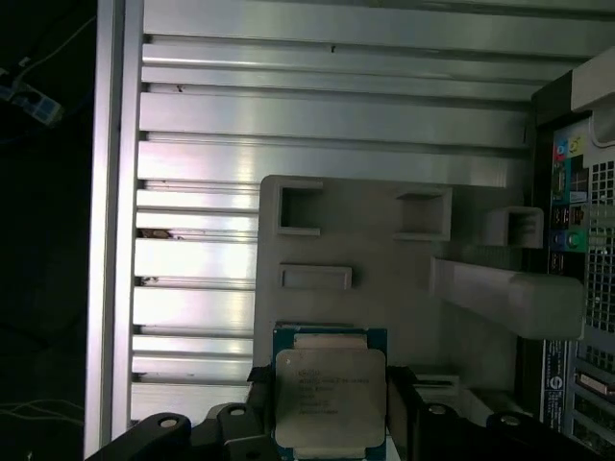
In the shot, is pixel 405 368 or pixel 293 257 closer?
pixel 405 368

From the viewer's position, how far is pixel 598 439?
26.8 cm

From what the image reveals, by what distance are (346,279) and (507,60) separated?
227 millimetres

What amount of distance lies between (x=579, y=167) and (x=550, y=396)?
18.0cm

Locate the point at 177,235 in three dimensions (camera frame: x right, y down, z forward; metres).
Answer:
(-0.107, 0.000, 0.311)

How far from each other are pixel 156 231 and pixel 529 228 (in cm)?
29.0

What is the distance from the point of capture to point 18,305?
1.081 meters

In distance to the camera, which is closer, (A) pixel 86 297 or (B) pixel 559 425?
(B) pixel 559 425

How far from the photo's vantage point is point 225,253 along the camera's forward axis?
0.310 meters

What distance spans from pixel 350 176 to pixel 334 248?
0.198ft

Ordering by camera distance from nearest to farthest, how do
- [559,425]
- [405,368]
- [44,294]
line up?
1. [405,368]
2. [559,425]
3. [44,294]

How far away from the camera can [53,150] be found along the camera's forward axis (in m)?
1.069

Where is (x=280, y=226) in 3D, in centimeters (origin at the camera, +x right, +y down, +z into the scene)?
(-1.9, -0.6, 26.9)

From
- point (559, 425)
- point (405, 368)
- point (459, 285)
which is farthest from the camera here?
point (559, 425)

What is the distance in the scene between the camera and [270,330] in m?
0.304

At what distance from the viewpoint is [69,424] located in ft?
3.652

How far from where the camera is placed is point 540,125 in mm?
292

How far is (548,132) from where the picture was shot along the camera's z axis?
297 mm

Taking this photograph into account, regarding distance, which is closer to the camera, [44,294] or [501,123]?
[501,123]

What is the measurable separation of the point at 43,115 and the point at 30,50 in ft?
0.646

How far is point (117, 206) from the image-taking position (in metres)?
0.307

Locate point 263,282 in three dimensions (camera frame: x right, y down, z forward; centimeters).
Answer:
(-3.5, 3.8, 30.4)

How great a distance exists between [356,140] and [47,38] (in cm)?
118.5
